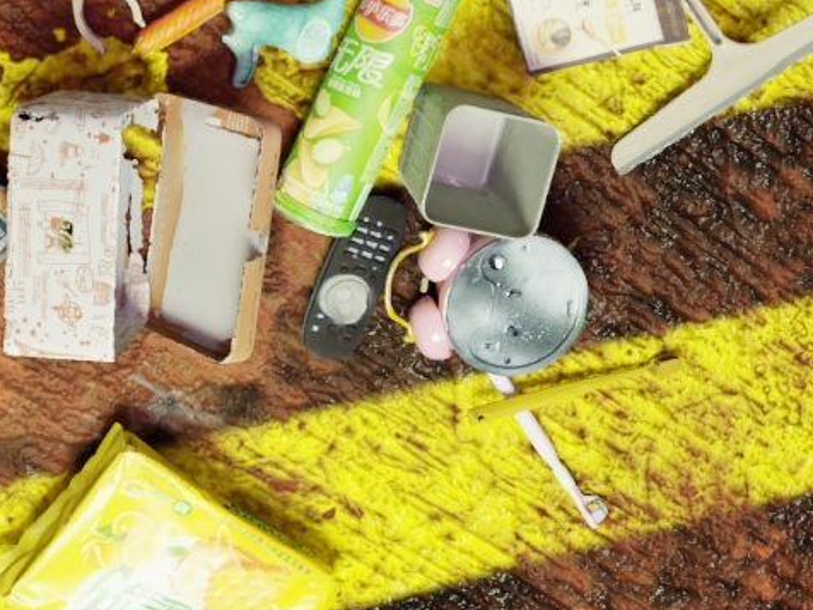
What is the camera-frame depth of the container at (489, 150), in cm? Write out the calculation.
Edge pixels: (402, 145), (550, 183)
True size across the line of sight ≈ 11.5 cm
Apparent size = √((550 - 402)² + (183 - 145)²) = 153 px
Focal length ≈ 1570 px
Depth = focal length × true size / apparent size = 1570 × 11.5 / 153 = 118.0 cm
